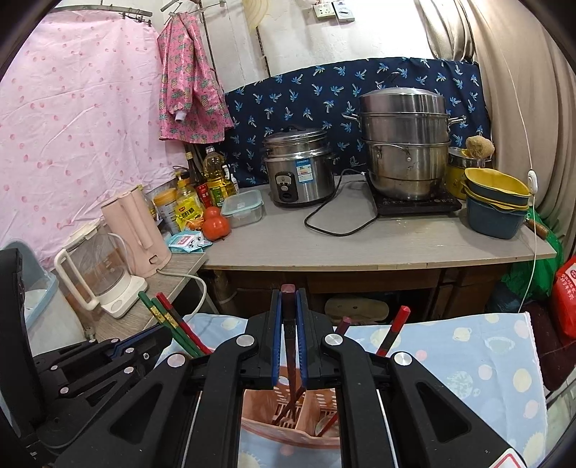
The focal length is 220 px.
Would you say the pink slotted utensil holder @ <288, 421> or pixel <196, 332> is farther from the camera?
Pixel <196, 332>
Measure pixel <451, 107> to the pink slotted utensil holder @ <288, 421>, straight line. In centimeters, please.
Roughly 110.9cm
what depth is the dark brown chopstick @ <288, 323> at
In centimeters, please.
Roughly 11.6cm
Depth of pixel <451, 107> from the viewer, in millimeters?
Roughly 608mm
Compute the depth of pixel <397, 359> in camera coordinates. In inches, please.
Roughly 2.6in
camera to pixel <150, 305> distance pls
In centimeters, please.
Roughly 19.1cm
